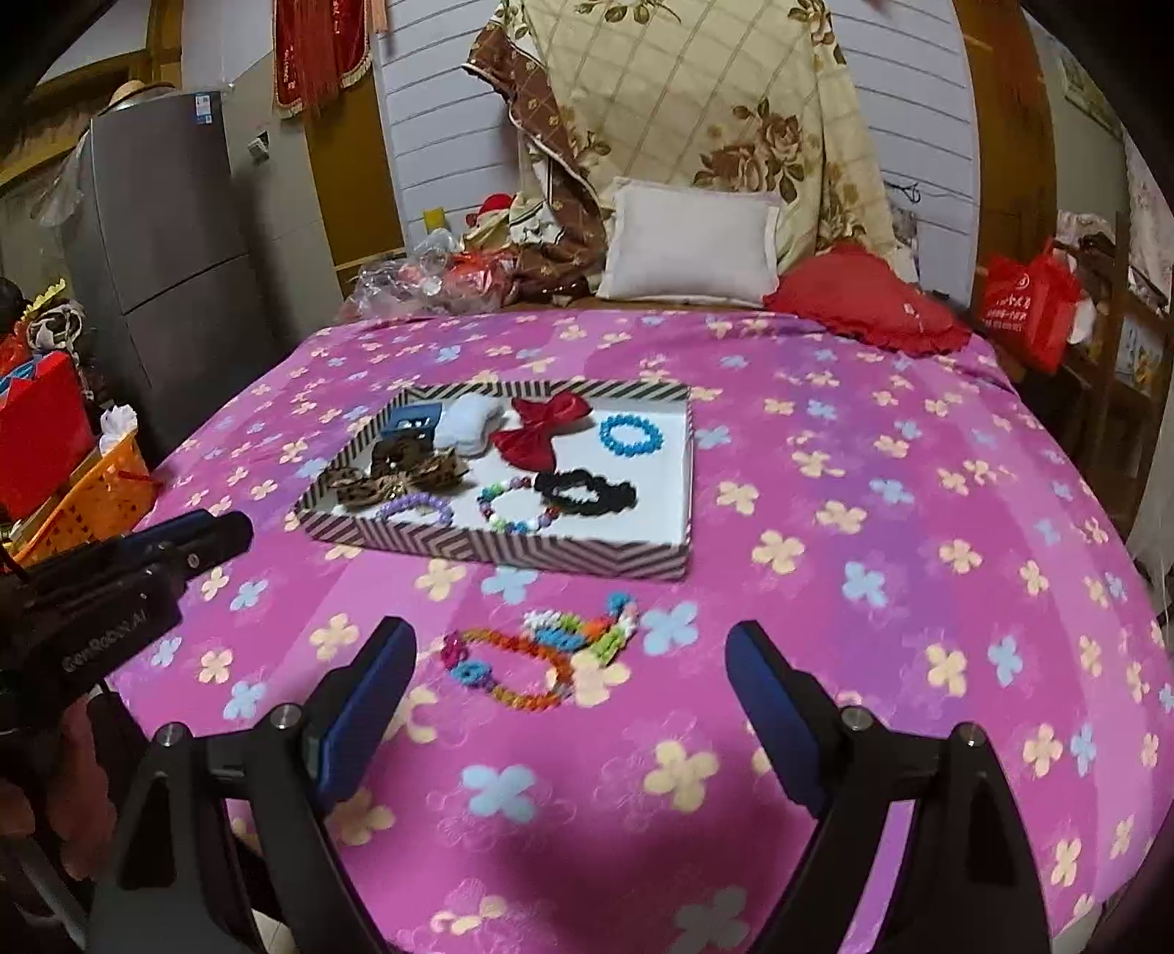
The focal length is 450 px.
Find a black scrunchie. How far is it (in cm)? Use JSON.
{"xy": [613, 498], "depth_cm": 34.5}
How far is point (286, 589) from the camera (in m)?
0.324
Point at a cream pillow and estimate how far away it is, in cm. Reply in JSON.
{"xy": [698, 246], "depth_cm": 85.2}
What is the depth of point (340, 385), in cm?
66.5
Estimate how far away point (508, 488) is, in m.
0.383
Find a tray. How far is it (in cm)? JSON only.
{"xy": [637, 544], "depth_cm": 27.2}
